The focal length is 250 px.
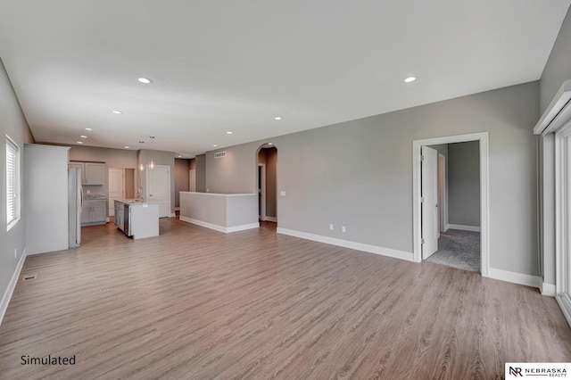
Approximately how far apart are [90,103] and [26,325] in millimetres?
3116

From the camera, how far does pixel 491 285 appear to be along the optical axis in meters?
3.25

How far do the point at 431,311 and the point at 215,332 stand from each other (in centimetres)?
222

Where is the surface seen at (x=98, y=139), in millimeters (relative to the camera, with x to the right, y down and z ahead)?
(-5397, -1455, 7141)

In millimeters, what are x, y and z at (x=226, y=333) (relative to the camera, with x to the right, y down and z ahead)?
(-540, 1303, 2250)

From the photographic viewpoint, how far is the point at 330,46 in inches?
92.6

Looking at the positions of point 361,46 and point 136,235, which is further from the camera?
point 136,235

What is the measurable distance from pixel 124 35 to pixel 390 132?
13.5ft

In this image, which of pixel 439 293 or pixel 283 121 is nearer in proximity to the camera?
pixel 439 293

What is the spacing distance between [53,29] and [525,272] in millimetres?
5784

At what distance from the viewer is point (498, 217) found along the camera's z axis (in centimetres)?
345

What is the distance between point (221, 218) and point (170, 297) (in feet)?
13.7

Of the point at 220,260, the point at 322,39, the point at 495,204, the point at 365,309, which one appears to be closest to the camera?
the point at 322,39

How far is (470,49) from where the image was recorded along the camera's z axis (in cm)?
242

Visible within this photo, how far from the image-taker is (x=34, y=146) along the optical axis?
4668mm

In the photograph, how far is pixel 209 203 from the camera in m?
7.67

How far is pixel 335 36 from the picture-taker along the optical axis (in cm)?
218

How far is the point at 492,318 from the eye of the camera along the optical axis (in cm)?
250

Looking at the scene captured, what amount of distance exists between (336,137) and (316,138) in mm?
579

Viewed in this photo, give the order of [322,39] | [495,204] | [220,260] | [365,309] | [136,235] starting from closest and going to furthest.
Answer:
[322,39] → [365,309] → [495,204] → [220,260] → [136,235]

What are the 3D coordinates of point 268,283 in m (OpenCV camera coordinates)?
(-0.24, 1.27, 3.36)

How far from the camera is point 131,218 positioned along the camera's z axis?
6031mm
